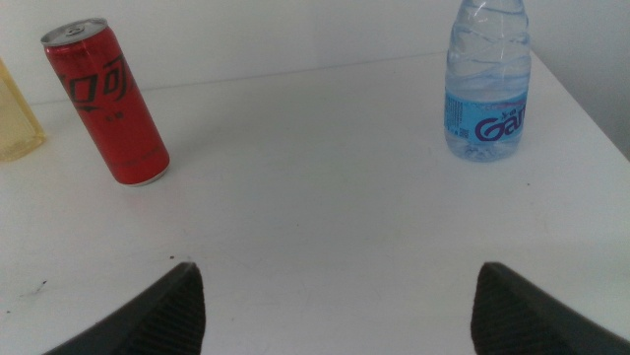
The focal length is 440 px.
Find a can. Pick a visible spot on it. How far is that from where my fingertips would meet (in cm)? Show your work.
Where the fingertips would meet: pixel (340, 295), depth ≈ 11.9 cm
Can: pixel (106, 104), depth ≈ 38.3 cm
Ahead = object depth - fingertip depth = 38.3 - 11.9 = 26.4 cm
Right of the fingertips ≈ -18.5 cm
Down from the fingertips ≈ -9.3 cm
Straight-line distance = sqrt(ahead^2 + right^2 + down^2) = sqrt(26.4^2 + (-18.5)^2 + (-9.3)^2) = 33.6 cm
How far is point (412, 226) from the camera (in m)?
0.345
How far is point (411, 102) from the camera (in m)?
0.498
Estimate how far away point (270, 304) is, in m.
0.305
